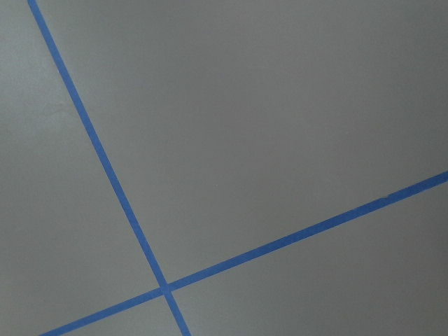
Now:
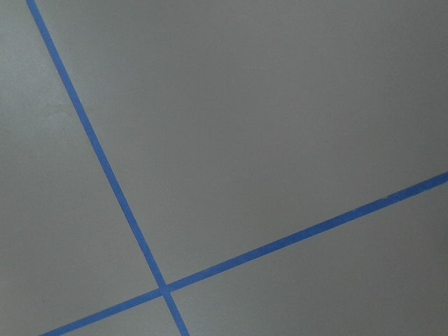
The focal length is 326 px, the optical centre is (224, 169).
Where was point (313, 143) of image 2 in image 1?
[313, 142]
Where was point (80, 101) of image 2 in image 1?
[80, 100]
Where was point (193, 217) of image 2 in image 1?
[194, 216]
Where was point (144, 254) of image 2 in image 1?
[145, 253]
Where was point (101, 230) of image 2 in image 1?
[102, 229]
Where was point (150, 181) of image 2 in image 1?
[151, 180]
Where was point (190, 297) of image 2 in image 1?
[191, 296]
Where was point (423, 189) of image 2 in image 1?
[424, 188]
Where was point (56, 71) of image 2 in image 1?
[57, 70]
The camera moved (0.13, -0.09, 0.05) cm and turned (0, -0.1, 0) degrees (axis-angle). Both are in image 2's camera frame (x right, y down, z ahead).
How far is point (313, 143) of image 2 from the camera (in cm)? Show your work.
Same point in image 1: (313, 142)
Lens distortion: small
Corrected for the turn = (313, 142) rotated by (0, 0.1, 0) degrees = (314, 142)
Parallax in x = 314 - 313 = 1 px, too small to triangulate
Depth by eye ≈ 34.7 cm
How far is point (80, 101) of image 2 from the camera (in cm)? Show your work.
Same point in image 1: (80, 100)
Lens distortion: small
Corrected for the turn = (80, 100) rotated by (0, 0.1, 0) degrees = (81, 100)
Parallax in x = 81 - 80 = 1 px, too small to triangulate
Depth by eye ≈ 38.1 cm
